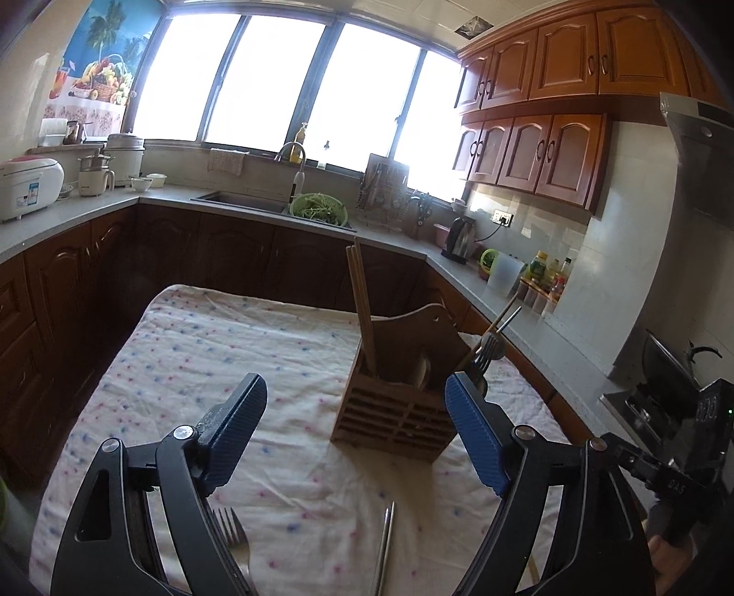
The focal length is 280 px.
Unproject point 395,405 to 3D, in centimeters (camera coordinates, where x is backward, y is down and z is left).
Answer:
(-28.7, 11.2, -4.5)

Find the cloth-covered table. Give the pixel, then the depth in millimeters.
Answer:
[183, 366], 343 millimeters

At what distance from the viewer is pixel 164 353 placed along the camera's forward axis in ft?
1.15

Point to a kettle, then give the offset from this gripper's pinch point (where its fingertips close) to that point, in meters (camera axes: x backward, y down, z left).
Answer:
(460, 239), offset (-1.245, -0.357, -0.558)

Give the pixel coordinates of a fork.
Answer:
[236, 540]

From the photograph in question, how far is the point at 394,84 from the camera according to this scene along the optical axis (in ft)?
5.10

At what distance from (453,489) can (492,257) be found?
1016mm

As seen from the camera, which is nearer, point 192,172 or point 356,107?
point 192,172

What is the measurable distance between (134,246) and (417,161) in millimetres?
1857

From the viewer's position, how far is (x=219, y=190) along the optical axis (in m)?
1.52

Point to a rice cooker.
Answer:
[27, 185]

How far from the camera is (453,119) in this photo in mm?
1628

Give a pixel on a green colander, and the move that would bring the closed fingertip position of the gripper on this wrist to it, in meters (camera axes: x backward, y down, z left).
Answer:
(319, 209), offset (-1.296, -0.516, 0.173)

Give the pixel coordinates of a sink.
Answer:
(242, 199)

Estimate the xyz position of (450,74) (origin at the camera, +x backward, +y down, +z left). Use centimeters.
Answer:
(-153.4, -171.0, -73.4)

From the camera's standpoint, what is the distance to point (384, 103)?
1615mm

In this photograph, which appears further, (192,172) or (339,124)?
(339,124)

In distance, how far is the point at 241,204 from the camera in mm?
1454

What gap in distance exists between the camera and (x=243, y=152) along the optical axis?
1.59 metres

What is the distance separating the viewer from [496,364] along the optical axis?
1.967 feet

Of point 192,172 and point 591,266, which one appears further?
point 192,172

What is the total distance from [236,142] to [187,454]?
2.04 m

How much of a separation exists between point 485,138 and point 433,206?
58.4 cm
